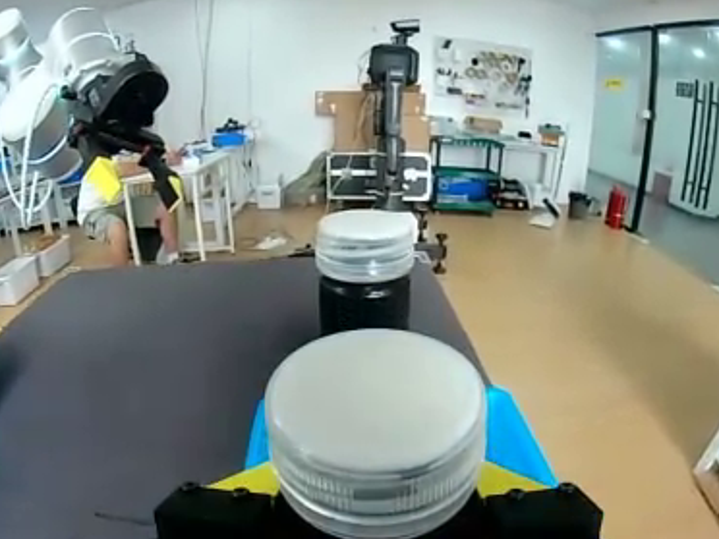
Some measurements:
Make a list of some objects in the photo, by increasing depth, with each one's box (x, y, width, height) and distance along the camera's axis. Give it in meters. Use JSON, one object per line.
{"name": "white storage bin", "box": [37, 234, 35, 44], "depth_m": 2.349}
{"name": "blue plastic bin", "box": [211, 131, 36, 18], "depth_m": 2.790}
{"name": "cardboard box", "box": [315, 85, 110, 33], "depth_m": 3.599}
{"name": "red fire extinguisher", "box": [605, 185, 23, 45], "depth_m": 3.609}
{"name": "white storage bin", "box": [255, 184, 27, 27], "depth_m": 3.761}

